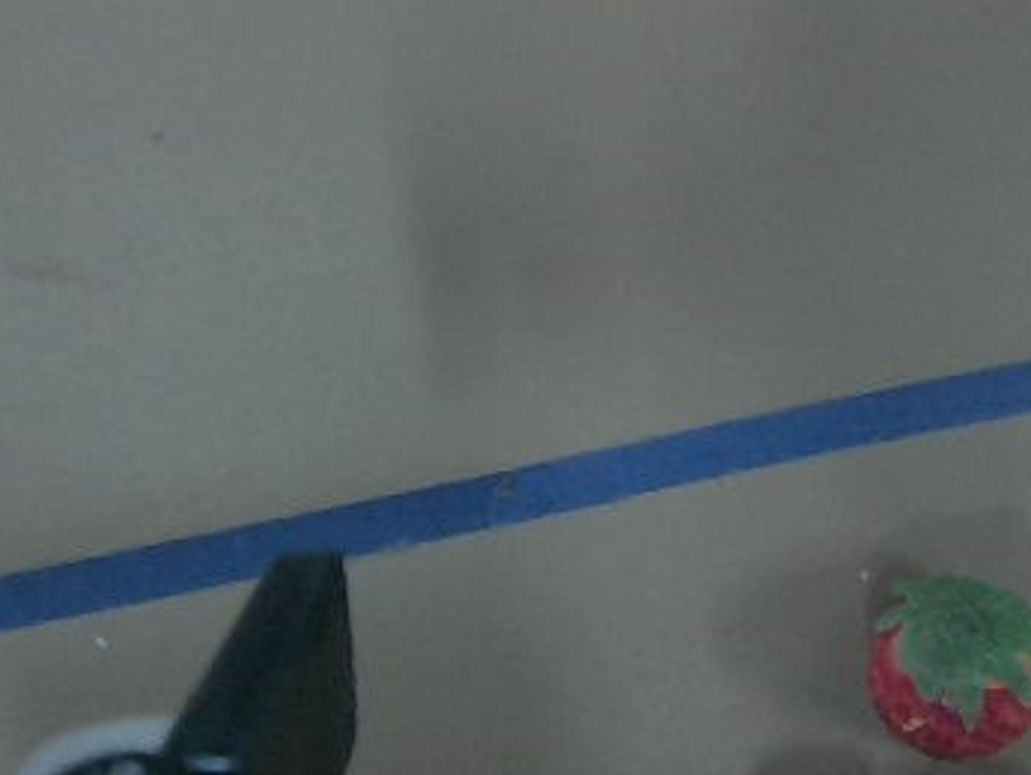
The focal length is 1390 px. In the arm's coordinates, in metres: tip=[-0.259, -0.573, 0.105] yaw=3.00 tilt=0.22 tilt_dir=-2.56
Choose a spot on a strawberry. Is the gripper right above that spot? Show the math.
Strawberry: pixel (960, 651)
Spot straight below the gripper: (653, 435)
Gap right in the picture ≈ 0.050 m
Gap up in the picture ≈ -0.035 m
Picture right, in the arm's axes = (cos(yaw), sin(yaw)) = (cos(3.00), sin(3.00)) = (-0.990, 0.141)
Picture up, in the arm's axes = (-sin(yaw), cos(yaw)) = (-0.141, -0.990)
Move = gap right · picture right + gap up · picture up = 0.050 · (-0.990, 0.141) + (-0.035) · (-0.141, -0.990) = (-0.045, 0.042) m
Goal = tip + move = (-0.259, -0.573) + (-0.045, 0.042) = (-0.304, -0.531) m
Distance to move = √((-0.045)² + 0.042²) = 0.062 m
Lined up (within 0.02 m)? 0.062 ≥ 0.02, so no
